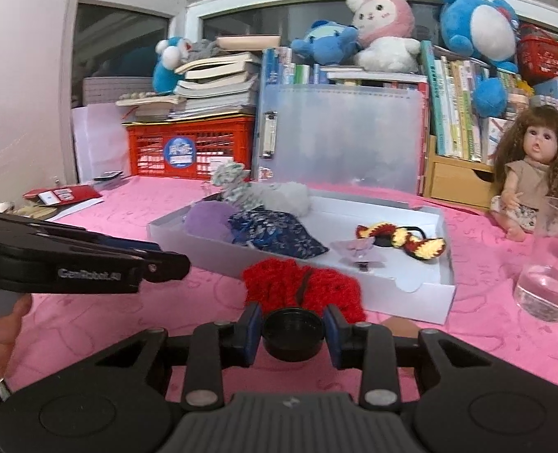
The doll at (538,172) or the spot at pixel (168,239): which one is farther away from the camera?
the doll at (538,172)
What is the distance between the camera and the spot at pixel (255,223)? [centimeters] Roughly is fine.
31 centimeters
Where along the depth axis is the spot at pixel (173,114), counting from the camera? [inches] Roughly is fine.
26 inches
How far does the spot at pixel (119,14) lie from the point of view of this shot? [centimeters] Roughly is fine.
64 centimeters
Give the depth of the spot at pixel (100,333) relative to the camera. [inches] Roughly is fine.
8 inches
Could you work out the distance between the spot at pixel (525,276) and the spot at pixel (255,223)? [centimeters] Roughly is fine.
28 centimeters
